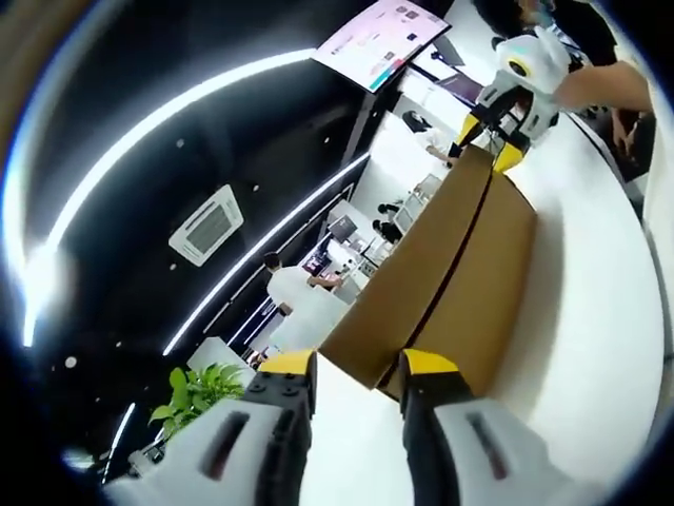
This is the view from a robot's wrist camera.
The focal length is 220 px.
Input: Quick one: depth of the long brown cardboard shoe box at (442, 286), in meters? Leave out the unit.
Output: 0.153
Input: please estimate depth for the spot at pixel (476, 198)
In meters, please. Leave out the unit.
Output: 0.192
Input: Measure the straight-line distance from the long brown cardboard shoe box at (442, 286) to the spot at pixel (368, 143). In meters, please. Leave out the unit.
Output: 5.840
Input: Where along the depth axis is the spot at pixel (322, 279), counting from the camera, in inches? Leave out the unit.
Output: 99.7
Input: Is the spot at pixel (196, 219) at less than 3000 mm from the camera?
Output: yes
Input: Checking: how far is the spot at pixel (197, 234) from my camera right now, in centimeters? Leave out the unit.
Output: 212.3
